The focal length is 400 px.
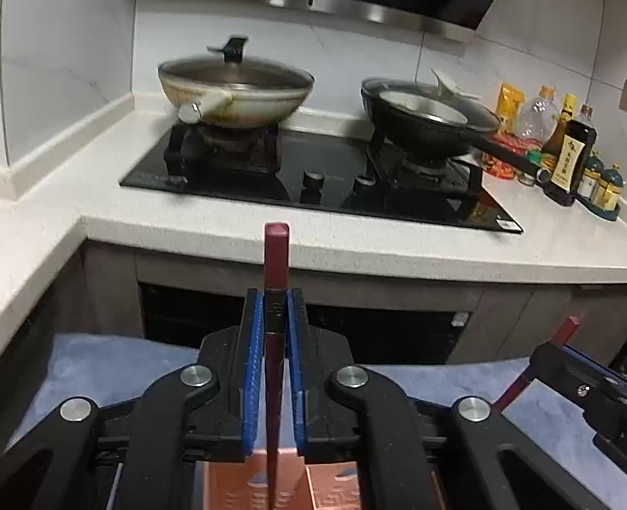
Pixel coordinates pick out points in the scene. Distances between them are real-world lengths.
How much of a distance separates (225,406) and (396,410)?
0.033 meters

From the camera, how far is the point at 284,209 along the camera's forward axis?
63.6 cm

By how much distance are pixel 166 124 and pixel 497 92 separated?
0.950 metres

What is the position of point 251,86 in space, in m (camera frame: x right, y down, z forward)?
(-0.105, -0.290, 0.634)

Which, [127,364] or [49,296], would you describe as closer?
[127,364]

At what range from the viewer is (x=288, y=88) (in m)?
0.681

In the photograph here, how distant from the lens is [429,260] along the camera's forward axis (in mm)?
593

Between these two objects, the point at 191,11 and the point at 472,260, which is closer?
the point at 472,260

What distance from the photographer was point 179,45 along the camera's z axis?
896 mm

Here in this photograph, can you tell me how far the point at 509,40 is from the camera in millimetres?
931

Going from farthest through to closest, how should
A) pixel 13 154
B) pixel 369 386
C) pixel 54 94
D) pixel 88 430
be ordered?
1. pixel 54 94
2. pixel 13 154
3. pixel 369 386
4. pixel 88 430

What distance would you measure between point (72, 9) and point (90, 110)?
0.246 metres

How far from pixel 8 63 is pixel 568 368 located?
2.292 feet

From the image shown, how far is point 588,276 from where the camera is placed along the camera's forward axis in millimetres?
657

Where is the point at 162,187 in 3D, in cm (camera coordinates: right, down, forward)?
(-25.1, -10.9, 61.5)

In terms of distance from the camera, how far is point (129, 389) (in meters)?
0.365

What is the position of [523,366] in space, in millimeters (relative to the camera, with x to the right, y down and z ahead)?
(297, 166, 489)

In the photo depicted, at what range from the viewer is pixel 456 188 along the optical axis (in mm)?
805

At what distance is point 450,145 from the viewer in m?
0.723

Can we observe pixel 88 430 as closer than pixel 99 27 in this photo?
Yes

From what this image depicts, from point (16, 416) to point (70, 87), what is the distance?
0.605m

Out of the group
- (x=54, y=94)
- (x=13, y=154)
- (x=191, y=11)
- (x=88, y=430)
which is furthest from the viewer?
(x=191, y=11)

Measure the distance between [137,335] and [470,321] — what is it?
2.029 ft
